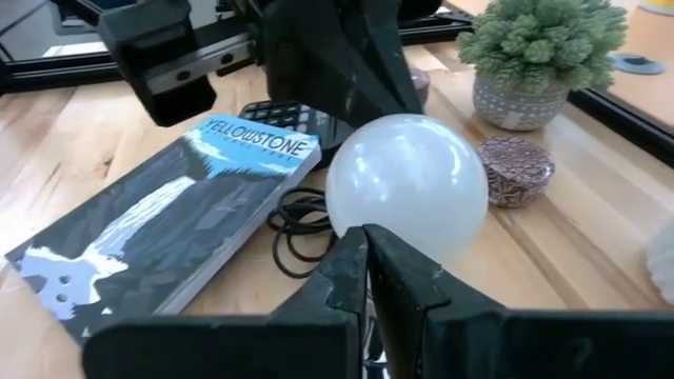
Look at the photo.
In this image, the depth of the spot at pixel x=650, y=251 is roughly twenty-four centimetres.
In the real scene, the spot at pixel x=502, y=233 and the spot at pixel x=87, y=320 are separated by twenty-nine centimetres, point to point.
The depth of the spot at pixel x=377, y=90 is fifteen centimetres.
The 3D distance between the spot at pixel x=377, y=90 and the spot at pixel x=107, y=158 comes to thirty-three centimetres.
